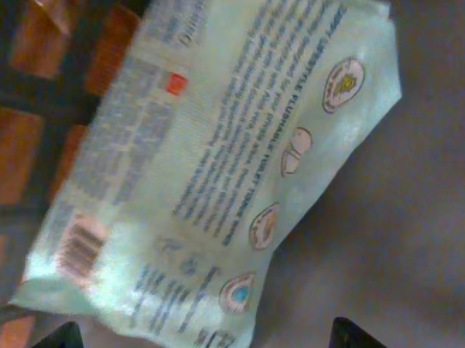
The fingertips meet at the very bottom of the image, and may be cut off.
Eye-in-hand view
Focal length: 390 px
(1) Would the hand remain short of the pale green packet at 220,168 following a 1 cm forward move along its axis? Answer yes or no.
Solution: Yes
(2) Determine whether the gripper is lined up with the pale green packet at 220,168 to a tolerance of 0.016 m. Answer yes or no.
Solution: No
